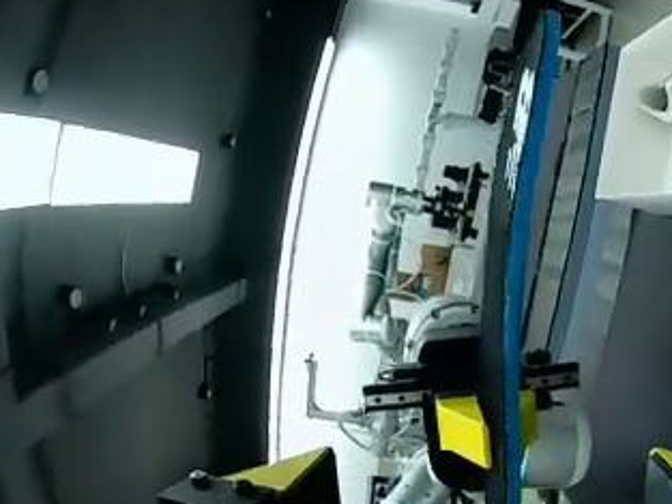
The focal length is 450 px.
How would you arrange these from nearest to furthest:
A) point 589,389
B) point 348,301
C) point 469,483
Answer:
point 469,483 → point 589,389 → point 348,301

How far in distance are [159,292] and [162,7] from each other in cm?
230.9

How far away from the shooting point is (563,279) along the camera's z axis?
117.1 centimetres

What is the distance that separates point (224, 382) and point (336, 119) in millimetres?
3291

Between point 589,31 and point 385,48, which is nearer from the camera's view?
point 589,31

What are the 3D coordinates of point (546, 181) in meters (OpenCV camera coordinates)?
(0.745, -0.270, 1.490)

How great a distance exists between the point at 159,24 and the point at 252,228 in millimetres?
2528

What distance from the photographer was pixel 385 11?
14.960 ft

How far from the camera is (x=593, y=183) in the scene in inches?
42.33

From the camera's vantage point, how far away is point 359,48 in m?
4.677

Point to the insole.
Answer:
[516,279]

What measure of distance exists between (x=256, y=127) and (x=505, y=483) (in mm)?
5037

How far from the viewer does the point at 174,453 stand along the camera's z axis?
432.7 centimetres

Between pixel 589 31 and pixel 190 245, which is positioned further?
pixel 190 245

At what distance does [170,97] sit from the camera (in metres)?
3.522

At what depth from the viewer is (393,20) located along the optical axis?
4543 millimetres

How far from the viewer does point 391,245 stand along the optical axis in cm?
173.0

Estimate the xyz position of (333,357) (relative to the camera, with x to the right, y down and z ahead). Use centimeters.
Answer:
(-5.3, 117.7, 506.5)
